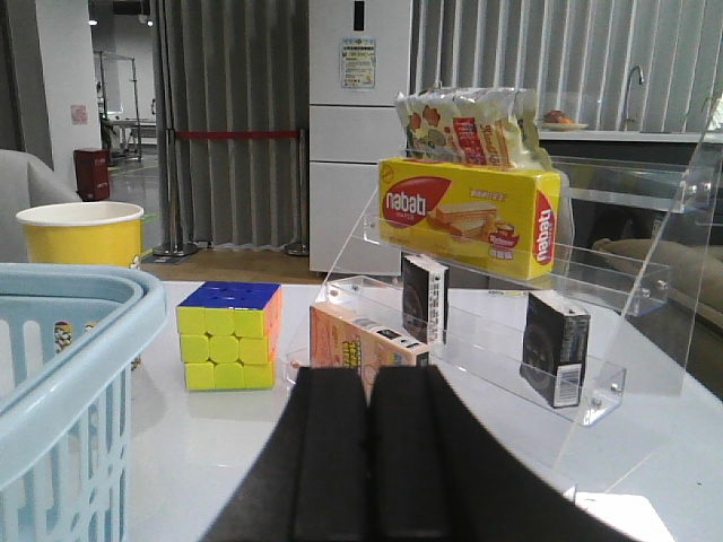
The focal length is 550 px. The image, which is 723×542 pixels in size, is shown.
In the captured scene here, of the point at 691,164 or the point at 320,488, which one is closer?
the point at 320,488

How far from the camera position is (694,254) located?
45.0 cm

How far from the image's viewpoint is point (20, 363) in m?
0.35

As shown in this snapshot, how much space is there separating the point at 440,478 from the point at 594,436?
19.59 inches

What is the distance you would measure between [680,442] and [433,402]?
517 millimetres

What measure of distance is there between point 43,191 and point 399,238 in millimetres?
1428

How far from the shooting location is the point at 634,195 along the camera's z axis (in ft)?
1.46

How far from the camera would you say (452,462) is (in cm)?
8.0

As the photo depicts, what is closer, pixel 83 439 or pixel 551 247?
pixel 83 439

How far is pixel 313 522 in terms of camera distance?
7.0cm

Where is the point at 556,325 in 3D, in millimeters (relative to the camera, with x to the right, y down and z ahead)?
(143, 49, 402)

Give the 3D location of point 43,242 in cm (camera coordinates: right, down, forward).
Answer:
(-30.3, -1.5, 54.0)

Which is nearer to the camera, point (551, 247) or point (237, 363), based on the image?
point (551, 247)

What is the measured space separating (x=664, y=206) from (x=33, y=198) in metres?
1.69

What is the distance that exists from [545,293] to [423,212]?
0.17 m

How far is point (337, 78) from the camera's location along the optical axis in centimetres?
323.8

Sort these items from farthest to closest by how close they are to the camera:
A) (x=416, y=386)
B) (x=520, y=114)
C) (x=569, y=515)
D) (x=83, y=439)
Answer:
(x=520, y=114), (x=83, y=439), (x=416, y=386), (x=569, y=515)

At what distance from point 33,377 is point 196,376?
37.3cm

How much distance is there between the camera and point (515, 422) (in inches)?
21.04

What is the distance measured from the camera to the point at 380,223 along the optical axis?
2.008ft

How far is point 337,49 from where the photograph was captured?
3.19 meters

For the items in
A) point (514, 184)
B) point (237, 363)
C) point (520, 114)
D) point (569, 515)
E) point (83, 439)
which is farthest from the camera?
point (237, 363)

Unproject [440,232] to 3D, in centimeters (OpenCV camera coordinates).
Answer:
(8.1, -2.5, 54.8)
